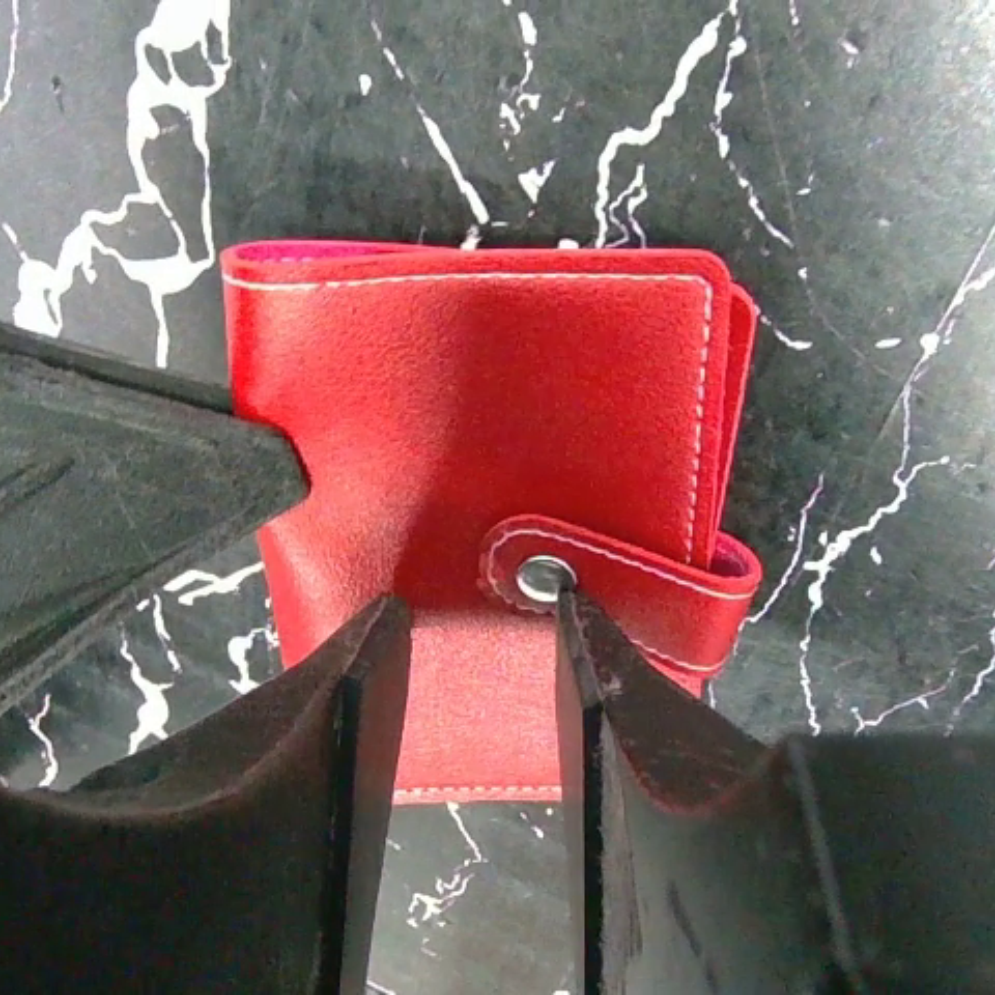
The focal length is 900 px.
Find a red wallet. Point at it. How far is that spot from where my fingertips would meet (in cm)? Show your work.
Where the fingertips would meet: pixel (476, 613), depth ~ 14.9 cm
Red wallet: pixel (494, 388), depth ~ 13.2 cm
Forward = object depth - fingertip depth = 13.2 - 14.9 = -1.7 cm
Right of the fingertips ~ 0.4 cm
Down from the fingertips ~ -3.5 cm
Distance = sqrt(forward**2 + right**2 + down**2) = sqrt((-1.7)**2 + 0.4**2 + (-3.5)**2) = 3.9 cm
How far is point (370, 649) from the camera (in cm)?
11.9
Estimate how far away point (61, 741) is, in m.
0.26
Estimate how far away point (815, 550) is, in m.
0.15
